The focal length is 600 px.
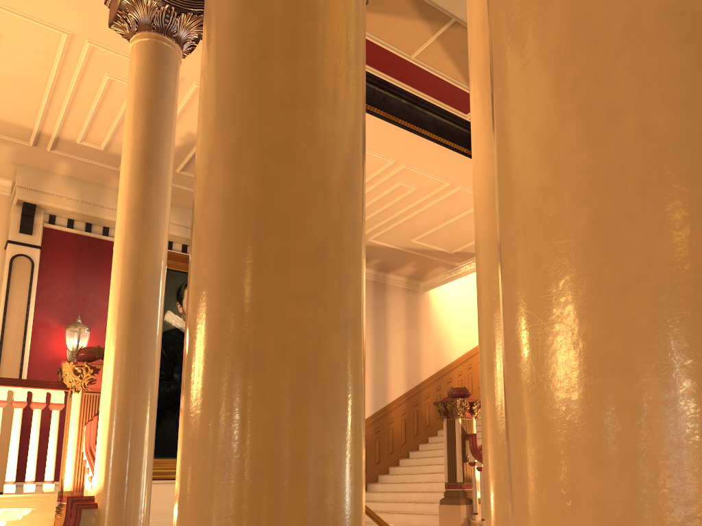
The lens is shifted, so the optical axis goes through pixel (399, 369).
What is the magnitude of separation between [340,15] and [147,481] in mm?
3395

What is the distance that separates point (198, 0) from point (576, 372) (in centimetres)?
519

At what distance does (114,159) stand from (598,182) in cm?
863

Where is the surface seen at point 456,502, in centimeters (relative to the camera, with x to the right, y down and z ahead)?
(73, 161, 721)

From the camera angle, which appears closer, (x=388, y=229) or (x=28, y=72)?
(x=28, y=72)

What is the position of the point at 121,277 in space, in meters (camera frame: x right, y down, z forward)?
(-1.87, -0.62, 4.01)

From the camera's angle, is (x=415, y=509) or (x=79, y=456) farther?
(x=415, y=509)

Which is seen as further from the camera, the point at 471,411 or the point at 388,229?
the point at 388,229

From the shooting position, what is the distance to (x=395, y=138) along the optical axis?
7.39m

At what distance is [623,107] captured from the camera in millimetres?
420

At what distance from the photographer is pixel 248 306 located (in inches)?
40.6

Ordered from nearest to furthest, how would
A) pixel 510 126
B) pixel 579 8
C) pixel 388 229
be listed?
1. pixel 579 8
2. pixel 510 126
3. pixel 388 229

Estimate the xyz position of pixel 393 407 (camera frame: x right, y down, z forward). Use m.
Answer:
(-0.07, 0.76, 11.73)

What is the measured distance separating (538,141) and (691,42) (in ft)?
0.39

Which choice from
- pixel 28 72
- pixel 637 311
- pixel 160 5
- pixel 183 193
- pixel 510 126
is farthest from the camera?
pixel 183 193

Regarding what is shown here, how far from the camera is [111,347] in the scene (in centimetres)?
393

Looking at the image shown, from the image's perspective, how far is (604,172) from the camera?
42 cm

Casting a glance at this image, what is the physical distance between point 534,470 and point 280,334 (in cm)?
66

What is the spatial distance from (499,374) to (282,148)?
82 centimetres

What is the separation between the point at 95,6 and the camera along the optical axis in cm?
527

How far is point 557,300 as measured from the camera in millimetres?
445

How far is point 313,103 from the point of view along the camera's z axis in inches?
44.5

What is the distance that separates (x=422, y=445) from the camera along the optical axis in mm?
11899
